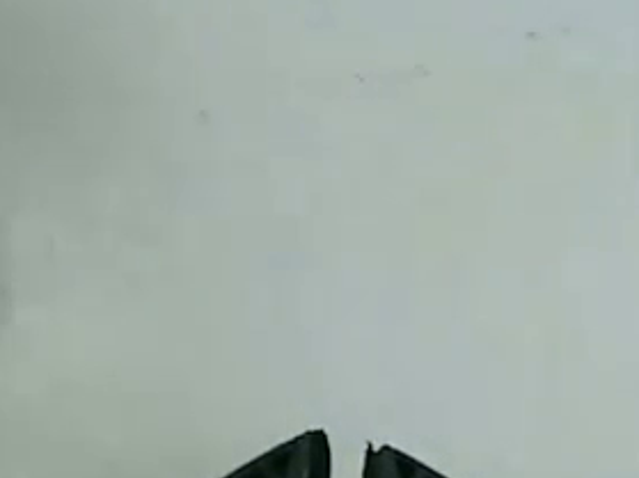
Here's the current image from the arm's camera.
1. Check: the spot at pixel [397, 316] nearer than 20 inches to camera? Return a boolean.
true
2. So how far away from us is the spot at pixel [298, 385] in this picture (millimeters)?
225 millimeters
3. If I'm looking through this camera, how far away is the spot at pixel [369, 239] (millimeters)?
217 millimeters
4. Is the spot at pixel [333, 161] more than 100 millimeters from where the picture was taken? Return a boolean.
true
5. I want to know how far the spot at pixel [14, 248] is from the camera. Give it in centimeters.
22.5 centimeters
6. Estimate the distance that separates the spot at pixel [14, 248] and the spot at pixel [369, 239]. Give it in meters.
0.075 meters
